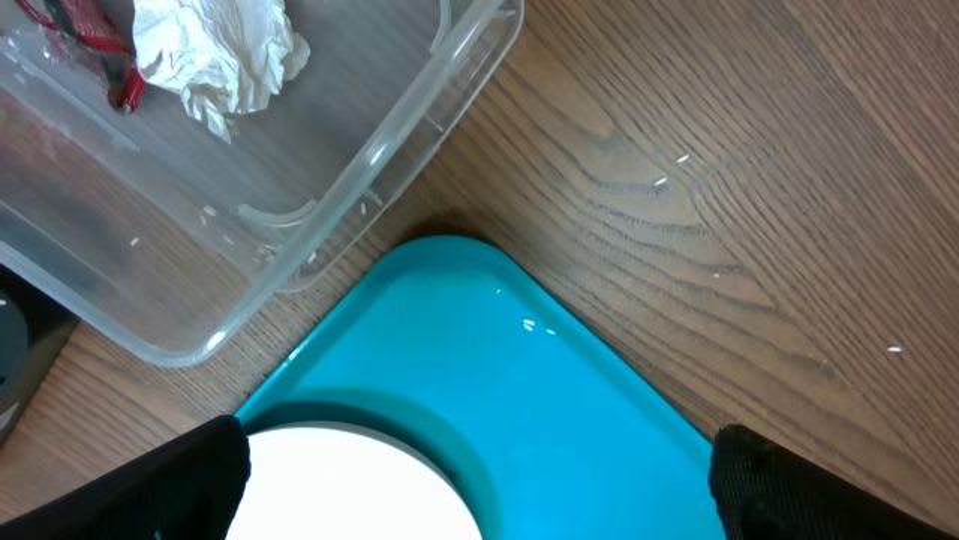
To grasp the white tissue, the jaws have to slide left.
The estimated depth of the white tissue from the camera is 19 centimeters.
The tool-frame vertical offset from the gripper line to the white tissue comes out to 7 centimeters up.
